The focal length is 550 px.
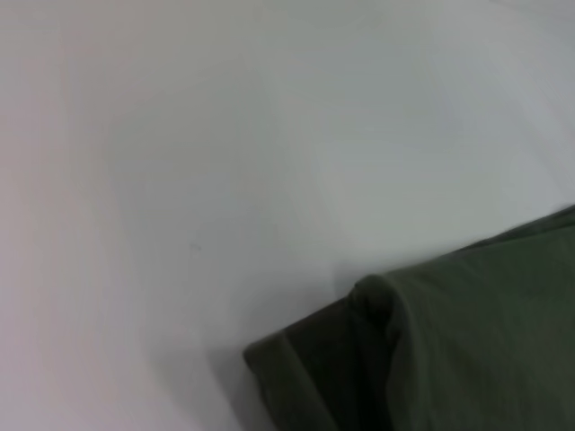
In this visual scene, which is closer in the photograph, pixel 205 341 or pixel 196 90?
pixel 205 341

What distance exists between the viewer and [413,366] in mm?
216

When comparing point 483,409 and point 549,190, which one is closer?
point 483,409

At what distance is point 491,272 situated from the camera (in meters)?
0.294

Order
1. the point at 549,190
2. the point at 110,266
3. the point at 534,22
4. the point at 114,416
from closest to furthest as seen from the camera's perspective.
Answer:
the point at 114,416 < the point at 110,266 < the point at 549,190 < the point at 534,22

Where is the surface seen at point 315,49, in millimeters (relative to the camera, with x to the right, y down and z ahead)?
(22, -109, 354)

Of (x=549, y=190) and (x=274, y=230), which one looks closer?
(x=274, y=230)

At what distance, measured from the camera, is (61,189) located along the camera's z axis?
0.215 meters

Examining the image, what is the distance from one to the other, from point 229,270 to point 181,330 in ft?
0.116

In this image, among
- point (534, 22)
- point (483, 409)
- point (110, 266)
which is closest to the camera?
point (110, 266)

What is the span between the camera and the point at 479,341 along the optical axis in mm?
254

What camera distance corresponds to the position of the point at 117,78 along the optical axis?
25.9 cm

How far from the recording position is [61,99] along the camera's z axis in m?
0.238

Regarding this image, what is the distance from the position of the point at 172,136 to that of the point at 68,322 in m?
0.102

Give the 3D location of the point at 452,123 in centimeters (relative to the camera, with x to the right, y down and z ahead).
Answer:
(11.9, -6.7, 38.3)

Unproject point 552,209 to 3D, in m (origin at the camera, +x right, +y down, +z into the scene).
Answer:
(0.187, -0.007, 0.383)

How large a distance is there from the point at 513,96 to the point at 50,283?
396 mm

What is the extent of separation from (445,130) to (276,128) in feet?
0.459

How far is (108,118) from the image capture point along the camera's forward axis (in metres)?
0.244

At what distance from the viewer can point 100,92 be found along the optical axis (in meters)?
0.250

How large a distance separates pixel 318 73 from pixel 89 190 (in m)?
0.175

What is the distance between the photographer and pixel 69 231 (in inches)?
8.16

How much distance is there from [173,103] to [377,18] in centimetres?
21.6
